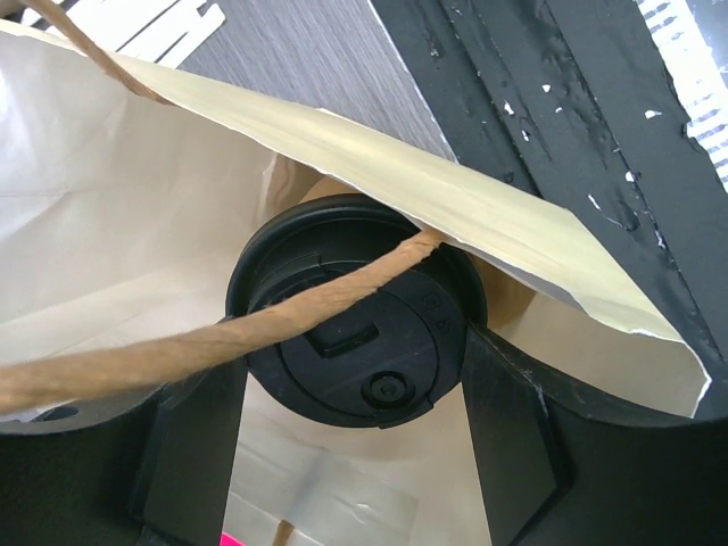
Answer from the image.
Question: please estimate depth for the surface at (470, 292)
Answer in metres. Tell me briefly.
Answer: Somewhere near 0.141 m.

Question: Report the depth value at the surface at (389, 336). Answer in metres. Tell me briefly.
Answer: About 0.138 m.

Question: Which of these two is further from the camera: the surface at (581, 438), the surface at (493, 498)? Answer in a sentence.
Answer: The surface at (493, 498), it's more distant.

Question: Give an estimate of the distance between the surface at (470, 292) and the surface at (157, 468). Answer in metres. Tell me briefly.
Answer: Straight line: 0.098 m.

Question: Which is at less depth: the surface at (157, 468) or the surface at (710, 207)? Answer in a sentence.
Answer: The nearer one is the surface at (157, 468).

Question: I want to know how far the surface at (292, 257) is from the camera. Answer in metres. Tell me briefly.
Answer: Somewhere near 0.129 m.

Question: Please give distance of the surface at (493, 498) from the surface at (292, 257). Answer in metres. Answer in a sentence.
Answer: They're about 0.083 m apart.

